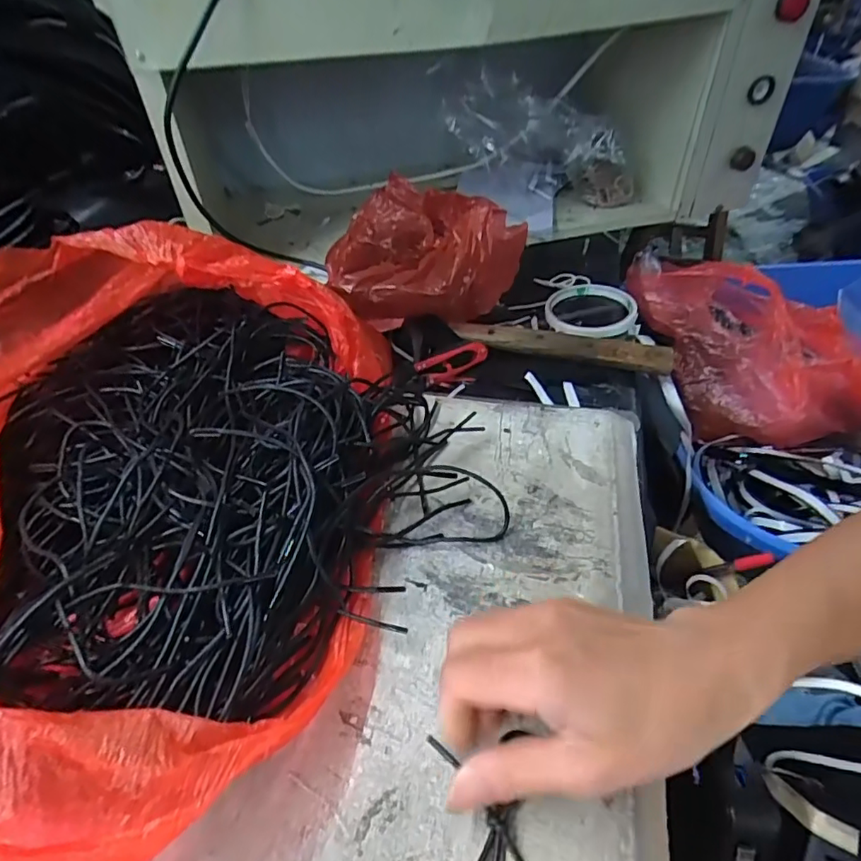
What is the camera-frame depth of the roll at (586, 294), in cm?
53.7
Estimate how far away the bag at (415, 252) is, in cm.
53.9
